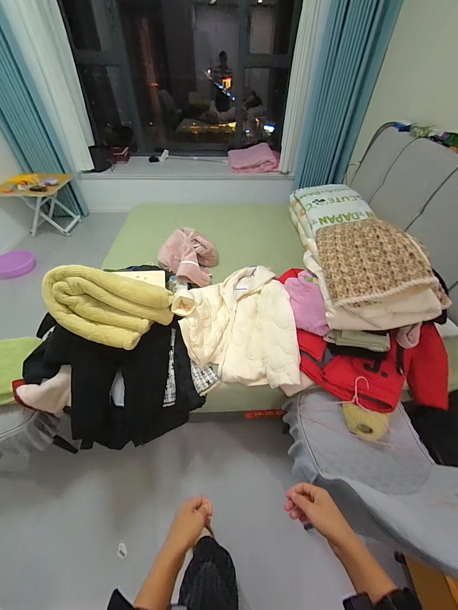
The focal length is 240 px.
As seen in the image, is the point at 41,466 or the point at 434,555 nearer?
the point at 434,555

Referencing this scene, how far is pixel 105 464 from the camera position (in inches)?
46.65

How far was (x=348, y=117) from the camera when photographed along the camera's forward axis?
6.909 feet

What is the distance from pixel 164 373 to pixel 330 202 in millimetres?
1399

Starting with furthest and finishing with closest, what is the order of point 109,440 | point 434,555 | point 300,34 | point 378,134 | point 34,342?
point 300,34, point 378,134, point 34,342, point 109,440, point 434,555

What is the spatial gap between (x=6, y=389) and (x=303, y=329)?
1188mm

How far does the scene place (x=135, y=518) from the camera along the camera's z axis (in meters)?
1.08

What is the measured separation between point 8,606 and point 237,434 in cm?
103.3

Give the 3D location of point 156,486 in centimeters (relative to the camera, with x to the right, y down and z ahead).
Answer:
(-34.6, 87.1, 116.4)

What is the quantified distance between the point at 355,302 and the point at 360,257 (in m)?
0.17

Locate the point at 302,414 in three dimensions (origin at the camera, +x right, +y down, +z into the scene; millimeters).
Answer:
(285, 428, 949)

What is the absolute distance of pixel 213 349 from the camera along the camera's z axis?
1039mm

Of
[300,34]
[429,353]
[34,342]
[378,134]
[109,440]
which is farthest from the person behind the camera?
[300,34]

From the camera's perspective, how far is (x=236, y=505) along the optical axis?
123.5 cm

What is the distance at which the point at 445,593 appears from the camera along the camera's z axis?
68.3 cm

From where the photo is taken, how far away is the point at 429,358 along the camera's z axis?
0.99 metres

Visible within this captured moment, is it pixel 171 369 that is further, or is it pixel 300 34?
pixel 300 34

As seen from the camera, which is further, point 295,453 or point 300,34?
point 300,34

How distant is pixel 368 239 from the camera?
87.4cm

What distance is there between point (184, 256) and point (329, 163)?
1884 mm

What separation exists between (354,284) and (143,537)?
4.421 feet

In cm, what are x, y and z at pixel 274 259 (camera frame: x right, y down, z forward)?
(31.0, -31.5, 166.5)

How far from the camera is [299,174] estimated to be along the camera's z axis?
7.957ft
